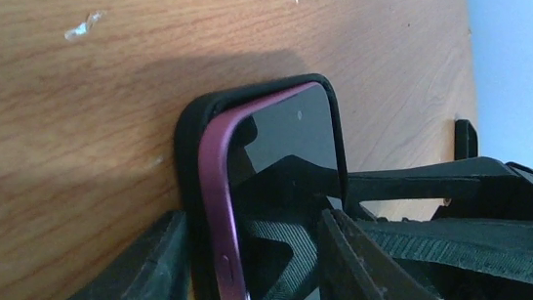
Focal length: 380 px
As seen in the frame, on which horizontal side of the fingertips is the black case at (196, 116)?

Left.

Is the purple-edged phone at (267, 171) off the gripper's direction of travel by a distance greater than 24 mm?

Nope.

